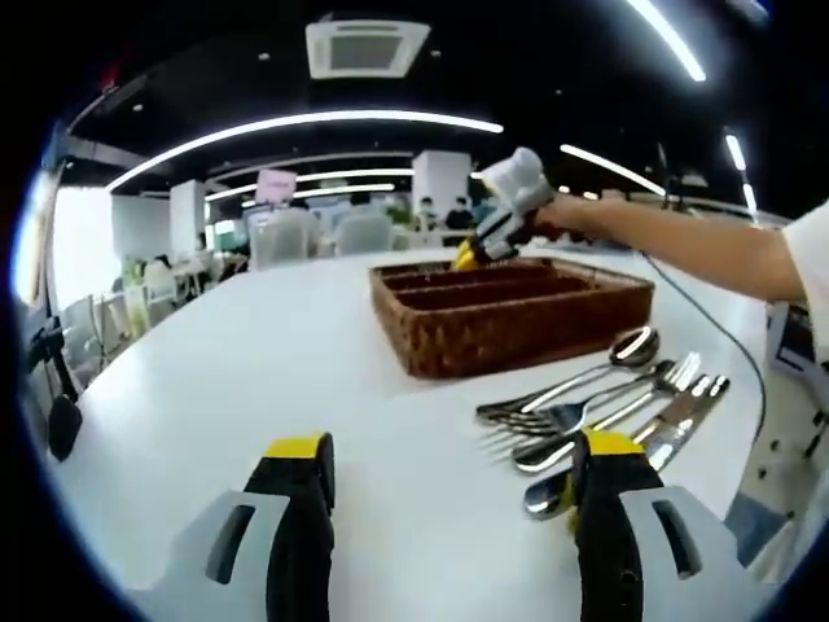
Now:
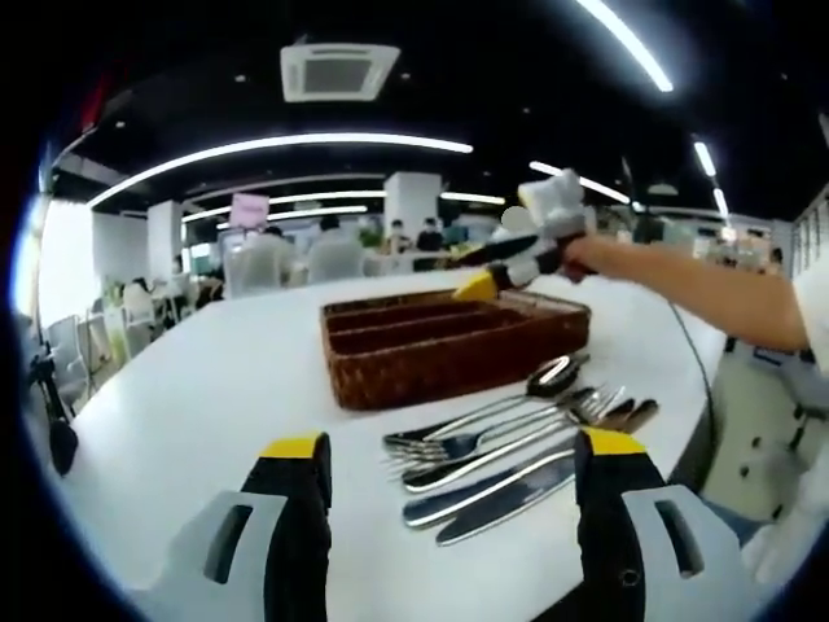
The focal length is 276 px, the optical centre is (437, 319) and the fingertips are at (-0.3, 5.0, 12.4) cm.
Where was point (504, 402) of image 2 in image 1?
[592, 372]
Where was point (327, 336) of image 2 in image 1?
[388, 295]
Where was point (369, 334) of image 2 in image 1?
[437, 294]
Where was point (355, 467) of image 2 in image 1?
[448, 444]
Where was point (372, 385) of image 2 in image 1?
[452, 349]
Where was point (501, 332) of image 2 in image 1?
[584, 297]
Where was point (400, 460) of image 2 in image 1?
[506, 434]
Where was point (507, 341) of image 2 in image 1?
[590, 307]
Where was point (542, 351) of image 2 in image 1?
[615, 322]
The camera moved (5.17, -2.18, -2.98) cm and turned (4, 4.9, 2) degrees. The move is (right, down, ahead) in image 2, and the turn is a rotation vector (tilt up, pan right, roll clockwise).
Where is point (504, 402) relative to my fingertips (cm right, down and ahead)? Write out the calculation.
In image 1: (592, 372)
Lens distortion: too large to triangulate
Depth by eye: about 23.1 cm
Right of the camera: about 5.9 cm
Down from the camera: about 7.4 cm
From the fingertips = (right, down, depth) - fingertips = (5.9, 7.4, 23.1) - (-0.3, 5.0, 12.4) = (6.2, 2.4, 10.7) cm
If I closed now, would that point be between the fingertips? no
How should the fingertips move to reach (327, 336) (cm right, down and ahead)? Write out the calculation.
In image 1: (388, 295)
Lens distortion: too large to triangulate
Depth by eye: about 26.7 cm
Right of the camera: about -11.4 cm
Down from the camera: about 1.7 cm
From the fingertips = (right, down, depth) - fingertips = (-11.4, 1.7, 26.7) - (-0.3, 5.0, 12.4) = (-11.1, -3.3, 14.3) cm
If I closed now, would that point be between the fingertips? no
